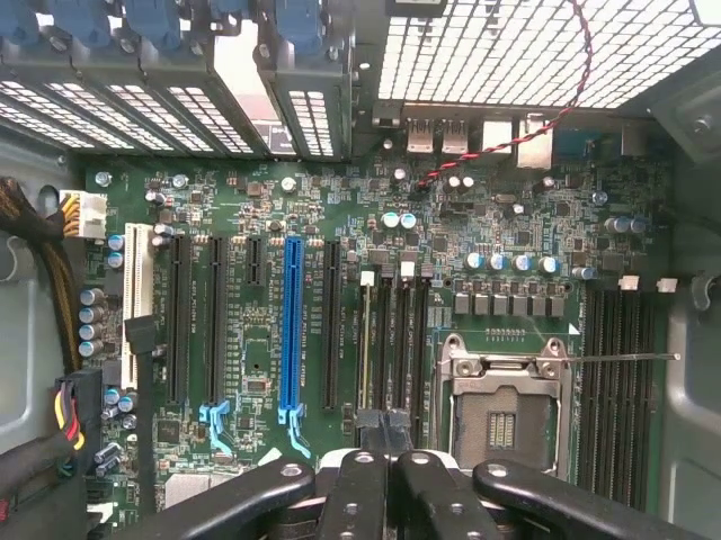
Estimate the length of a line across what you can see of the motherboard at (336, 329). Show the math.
Real size ≈ 31.2 cm
Endpoints: (84, 339), (660, 317)
Apparent size = √((660 − 84)² + (339 − 317)²) = 576 px
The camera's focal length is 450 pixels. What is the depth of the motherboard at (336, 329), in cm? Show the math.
Distance = focal length × real size ÷ apparent size = 450 × 31.2 ÷ 576 = 24.4 cm
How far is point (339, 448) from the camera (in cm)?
24.2
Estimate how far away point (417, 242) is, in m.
0.24
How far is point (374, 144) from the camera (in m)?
0.24
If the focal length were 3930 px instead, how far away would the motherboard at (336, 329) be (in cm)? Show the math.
Distance = focal length × real size ÷ apparent size = 3930 × 31.2 ÷ 576 = 212.9 cm
